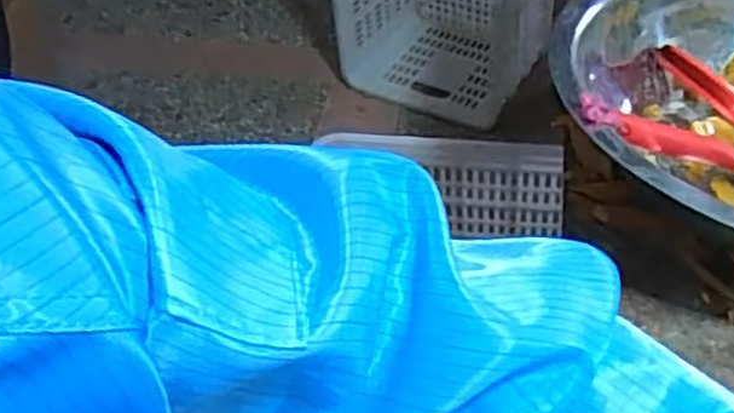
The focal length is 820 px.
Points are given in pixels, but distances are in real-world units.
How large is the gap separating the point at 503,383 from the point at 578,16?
278mm

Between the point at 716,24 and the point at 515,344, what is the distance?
363 millimetres

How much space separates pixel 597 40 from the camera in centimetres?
50.3

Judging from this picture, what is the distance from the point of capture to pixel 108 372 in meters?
0.231

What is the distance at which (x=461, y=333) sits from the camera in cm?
28.0

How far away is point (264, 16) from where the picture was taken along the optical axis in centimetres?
203.7

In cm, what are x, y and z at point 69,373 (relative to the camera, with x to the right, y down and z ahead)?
(-7.3, 4.1, 22.3)

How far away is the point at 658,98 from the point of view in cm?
53.2

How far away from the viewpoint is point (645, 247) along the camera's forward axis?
450 mm

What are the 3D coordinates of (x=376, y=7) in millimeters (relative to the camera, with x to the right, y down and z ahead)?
(26, -425, 1741)

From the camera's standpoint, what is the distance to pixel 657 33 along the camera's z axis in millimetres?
529

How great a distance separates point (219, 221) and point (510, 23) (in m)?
1.451

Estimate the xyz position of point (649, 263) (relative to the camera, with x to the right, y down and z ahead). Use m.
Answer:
(0.158, 0.032, 0.444)

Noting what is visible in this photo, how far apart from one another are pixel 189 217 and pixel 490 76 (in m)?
1.542

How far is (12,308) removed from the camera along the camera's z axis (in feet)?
0.665

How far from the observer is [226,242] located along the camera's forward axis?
261 mm
